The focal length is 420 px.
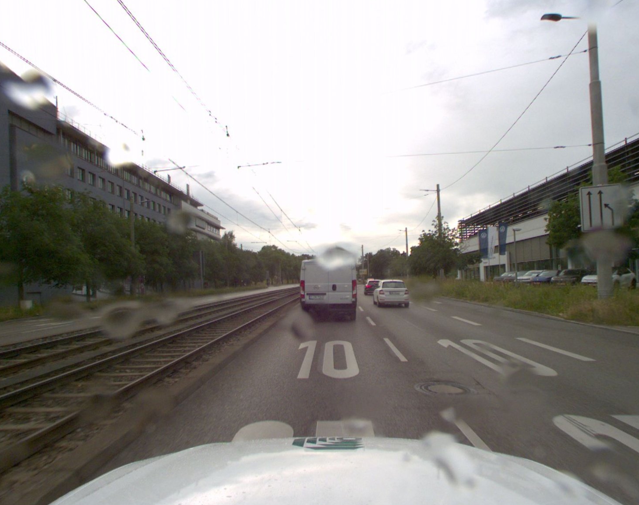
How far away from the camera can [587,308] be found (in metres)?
14.5

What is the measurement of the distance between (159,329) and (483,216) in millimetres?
71045

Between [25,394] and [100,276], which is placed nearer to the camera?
[25,394]

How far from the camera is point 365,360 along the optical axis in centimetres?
774

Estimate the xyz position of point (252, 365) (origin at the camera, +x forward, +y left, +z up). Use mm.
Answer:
(7472, 1207, -1993)

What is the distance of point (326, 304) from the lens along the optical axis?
14312mm

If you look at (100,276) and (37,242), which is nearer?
(37,242)

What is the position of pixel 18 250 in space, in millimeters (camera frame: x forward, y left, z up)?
(29012, 20474, 125)

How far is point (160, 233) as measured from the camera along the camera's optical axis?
48.9 m

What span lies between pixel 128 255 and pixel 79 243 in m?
4.24

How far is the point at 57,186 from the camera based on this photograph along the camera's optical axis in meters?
31.8

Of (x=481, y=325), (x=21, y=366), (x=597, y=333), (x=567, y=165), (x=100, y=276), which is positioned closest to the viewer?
(x=21, y=366)

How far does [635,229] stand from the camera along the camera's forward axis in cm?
2961

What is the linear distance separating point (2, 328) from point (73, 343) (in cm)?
1073

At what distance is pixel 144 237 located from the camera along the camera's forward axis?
4784 cm

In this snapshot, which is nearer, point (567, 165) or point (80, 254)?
point (567, 165)

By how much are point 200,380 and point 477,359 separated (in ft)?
16.2

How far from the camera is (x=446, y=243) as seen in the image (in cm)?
4108

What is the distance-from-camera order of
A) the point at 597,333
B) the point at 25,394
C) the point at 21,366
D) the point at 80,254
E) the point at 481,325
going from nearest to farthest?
the point at 25,394 < the point at 21,366 < the point at 597,333 < the point at 481,325 < the point at 80,254

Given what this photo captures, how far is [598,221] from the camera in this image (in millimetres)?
15047

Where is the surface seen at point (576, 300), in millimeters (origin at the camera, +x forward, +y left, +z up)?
(15632, -9533, -1795)

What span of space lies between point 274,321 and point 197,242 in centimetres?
5678

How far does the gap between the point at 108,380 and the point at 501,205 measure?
68.8m
